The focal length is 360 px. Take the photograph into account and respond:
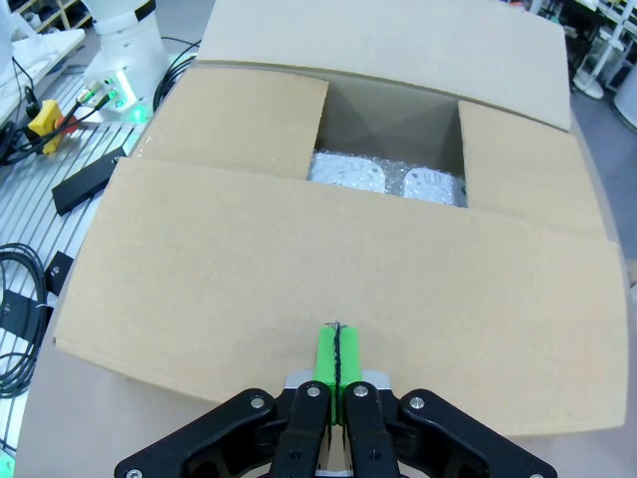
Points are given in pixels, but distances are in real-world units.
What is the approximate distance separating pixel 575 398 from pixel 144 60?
722 mm

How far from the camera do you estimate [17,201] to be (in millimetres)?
489

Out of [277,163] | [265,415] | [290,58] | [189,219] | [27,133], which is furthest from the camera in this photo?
[27,133]

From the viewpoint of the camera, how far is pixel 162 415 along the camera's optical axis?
0.23m

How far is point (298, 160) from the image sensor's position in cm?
22.2

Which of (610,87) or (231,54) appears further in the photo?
(610,87)

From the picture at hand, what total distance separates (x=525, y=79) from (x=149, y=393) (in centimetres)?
39.9

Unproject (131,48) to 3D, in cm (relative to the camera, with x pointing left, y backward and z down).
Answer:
(32.5, -49.8, -34.2)

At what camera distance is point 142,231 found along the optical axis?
0.18 metres

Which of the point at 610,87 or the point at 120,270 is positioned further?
the point at 610,87

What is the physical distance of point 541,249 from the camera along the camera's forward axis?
0.18m

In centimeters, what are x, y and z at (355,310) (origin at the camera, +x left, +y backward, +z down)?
(-1.7, -17.0, 3.0)

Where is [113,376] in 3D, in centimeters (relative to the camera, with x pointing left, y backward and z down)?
(16.5, -24.3, 10.4)

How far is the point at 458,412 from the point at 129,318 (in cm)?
15.3

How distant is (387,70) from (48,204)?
0.57m

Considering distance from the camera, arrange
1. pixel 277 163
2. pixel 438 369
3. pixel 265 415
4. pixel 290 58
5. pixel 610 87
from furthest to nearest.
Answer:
pixel 610 87
pixel 290 58
pixel 277 163
pixel 438 369
pixel 265 415

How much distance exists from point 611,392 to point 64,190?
699mm

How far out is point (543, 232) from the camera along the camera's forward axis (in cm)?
18.4

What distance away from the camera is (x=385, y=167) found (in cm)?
27.0

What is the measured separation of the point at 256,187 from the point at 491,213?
0.14 m

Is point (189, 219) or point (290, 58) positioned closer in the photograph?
point (189, 219)

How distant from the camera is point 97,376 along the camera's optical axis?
0.24 m

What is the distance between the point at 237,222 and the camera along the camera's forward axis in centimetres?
18.8
